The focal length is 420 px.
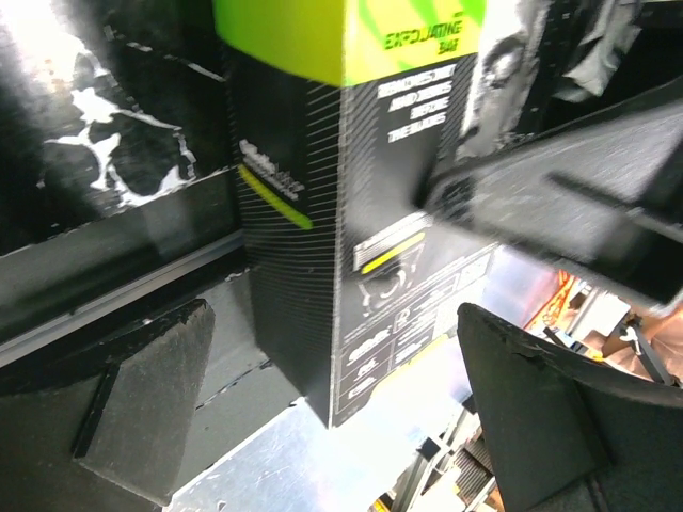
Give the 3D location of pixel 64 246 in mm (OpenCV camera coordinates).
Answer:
(-80, -4, 118)

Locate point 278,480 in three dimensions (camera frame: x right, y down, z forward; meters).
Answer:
(-0.048, 0.162, 0.304)

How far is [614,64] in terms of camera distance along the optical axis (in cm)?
17.6

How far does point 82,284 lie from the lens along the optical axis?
129mm

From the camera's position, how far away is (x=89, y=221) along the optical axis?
0.115m

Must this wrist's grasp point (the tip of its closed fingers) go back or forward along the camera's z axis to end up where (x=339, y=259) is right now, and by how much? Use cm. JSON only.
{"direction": "back", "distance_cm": 3.0}

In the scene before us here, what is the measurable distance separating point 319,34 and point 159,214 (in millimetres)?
78

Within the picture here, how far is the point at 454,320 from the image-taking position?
0.202m

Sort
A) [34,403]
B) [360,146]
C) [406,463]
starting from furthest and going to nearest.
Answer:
[406,463]
[360,146]
[34,403]

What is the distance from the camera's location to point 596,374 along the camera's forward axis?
0.085m

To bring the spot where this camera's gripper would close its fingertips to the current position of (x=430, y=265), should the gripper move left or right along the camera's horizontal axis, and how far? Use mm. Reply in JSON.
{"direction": "right", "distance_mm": 34}

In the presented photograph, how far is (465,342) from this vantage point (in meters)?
0.142

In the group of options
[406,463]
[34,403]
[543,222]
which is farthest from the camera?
[406,463]

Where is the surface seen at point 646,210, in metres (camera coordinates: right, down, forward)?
(0.091, -0.015, 0.123)

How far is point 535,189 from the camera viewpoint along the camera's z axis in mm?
122

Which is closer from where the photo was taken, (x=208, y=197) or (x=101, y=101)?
(x=101, y=101)

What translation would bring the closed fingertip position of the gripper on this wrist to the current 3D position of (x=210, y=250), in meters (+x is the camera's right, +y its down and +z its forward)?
(-0.048, -0.023, 0.008)

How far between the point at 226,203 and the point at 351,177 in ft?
0.209

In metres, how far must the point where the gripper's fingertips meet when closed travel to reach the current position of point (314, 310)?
0.011

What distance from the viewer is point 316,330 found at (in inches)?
5.74

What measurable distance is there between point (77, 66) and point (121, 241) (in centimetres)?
5.3

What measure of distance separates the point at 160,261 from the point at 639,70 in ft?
0.667

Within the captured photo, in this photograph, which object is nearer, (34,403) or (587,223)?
(34,403)

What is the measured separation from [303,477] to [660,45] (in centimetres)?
35.2

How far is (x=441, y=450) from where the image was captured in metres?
0.625

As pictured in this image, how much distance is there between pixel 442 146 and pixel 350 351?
0.077m

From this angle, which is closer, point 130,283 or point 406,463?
point 130,283
